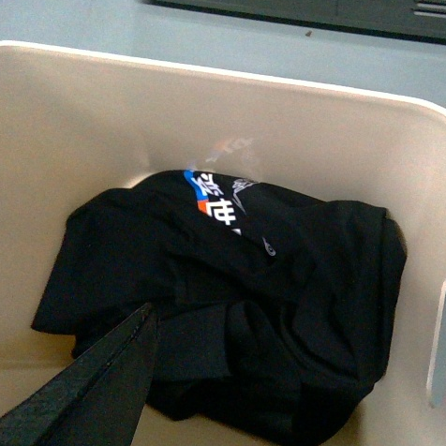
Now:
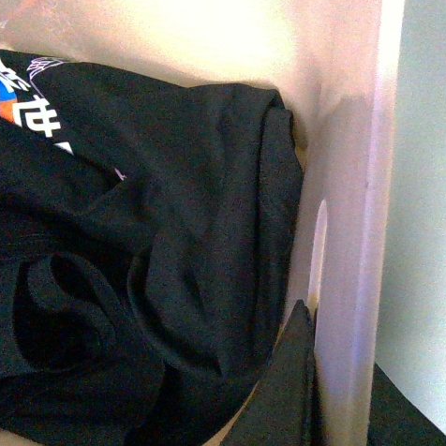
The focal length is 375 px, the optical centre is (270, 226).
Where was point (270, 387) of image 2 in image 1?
on the gripper
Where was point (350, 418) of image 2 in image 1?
on the gripper
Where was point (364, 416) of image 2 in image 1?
on the gripper
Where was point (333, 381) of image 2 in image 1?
on the gripper
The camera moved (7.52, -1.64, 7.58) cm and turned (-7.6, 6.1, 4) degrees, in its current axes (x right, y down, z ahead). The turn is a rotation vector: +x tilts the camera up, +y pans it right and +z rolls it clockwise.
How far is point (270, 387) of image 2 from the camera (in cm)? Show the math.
Match in image 1: it moves with the camera, so can't triangulate
Depth by eye ≈ 6.8 cm
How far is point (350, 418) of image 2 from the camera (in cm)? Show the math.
Match in image 1: it moves with the camera, so can't triangulate
Depth by eye ≈ 6.0 cm
